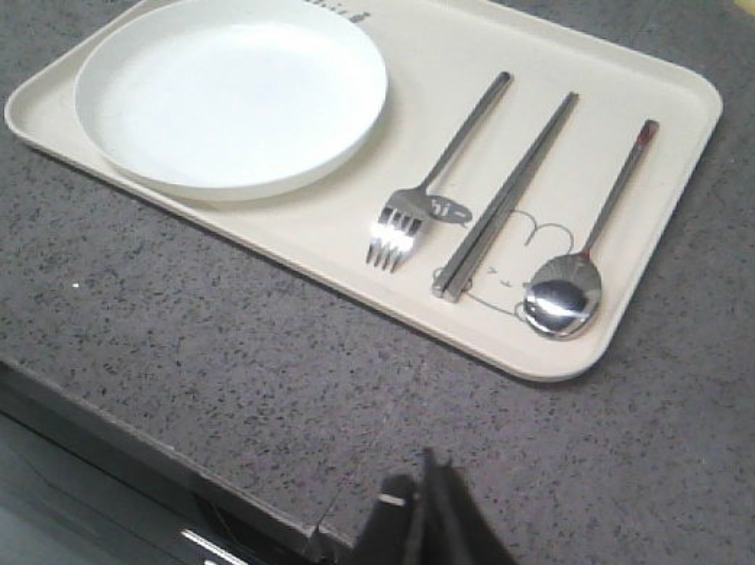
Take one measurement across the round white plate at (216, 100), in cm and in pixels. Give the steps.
True span ≈ 18.4 cm
Edge pixels: (76, 99), (384, 99)
Span in the image = 384 − 76 = 308 px
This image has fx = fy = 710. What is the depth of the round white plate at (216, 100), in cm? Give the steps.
Depth = focal length × true span ÷ span in the image = 710 × 18.4 ÷ 308 = 42.4 cm
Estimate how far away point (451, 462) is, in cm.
32.0
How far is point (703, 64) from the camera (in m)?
0.493
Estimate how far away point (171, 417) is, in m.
0.326
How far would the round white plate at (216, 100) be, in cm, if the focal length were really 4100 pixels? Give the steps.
Depth = focal length × true span ÷ span in the image = 4100 × 18.4 ÷ 308 = 244.9 cm
